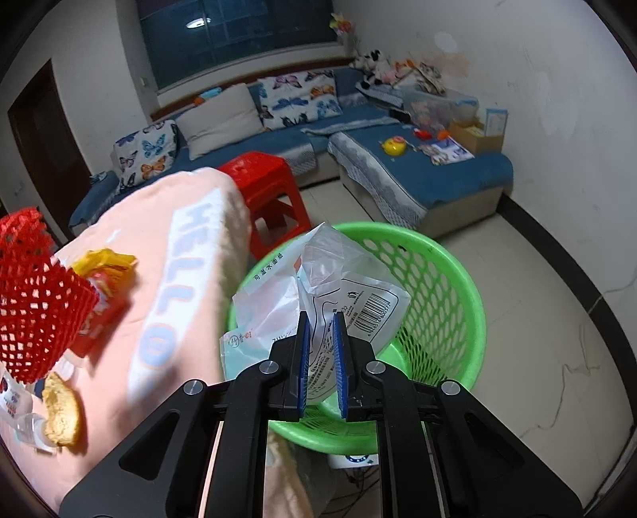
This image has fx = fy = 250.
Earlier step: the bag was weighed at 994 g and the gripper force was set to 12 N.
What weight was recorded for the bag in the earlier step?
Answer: The bag was recorded as weighing 994 g.
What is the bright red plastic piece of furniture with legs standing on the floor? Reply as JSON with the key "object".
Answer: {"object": "stool"}
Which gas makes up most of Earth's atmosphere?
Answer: Nitrogen makes up most of Earth's atmosphere.
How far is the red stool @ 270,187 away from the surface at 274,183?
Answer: about 0.02 m
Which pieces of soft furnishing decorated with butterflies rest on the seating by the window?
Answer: Cushions
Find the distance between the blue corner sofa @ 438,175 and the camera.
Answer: about 0.89 m
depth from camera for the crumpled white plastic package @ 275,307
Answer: about 0.14 m
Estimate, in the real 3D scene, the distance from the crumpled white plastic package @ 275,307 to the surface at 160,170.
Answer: about 1.84 m
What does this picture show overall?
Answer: A black gripper holds a crumpled plastic bag over a basket in a living room, with a pink-covered surface on the left and a corner sofa behind.
